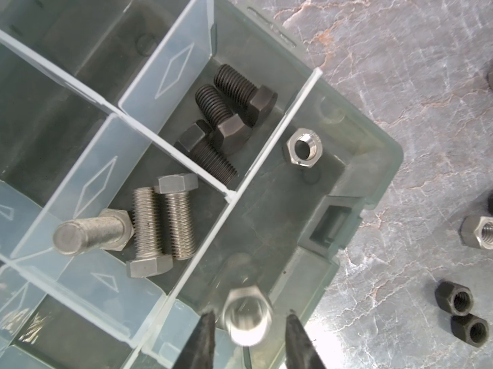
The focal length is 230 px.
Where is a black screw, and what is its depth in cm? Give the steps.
Pixel: (233, 133)
Endpoints: (195, 95), (241, 147)
Size in the image = √((241 - 195)² + (147 - 95)²) = 69 px
Physical size ≈ 4.2 cm
Distance from the camera = focal length × physical size / size in the image = 230 × 4.2 / 69 = 14.0 cm
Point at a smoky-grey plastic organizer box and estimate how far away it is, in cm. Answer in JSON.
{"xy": [275, 224], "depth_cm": 16.2}
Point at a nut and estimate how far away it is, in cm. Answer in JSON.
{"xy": [482, 229], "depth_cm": 18.1}
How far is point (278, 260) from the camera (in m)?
0.162
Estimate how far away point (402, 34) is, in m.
0.181
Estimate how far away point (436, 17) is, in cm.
18.5
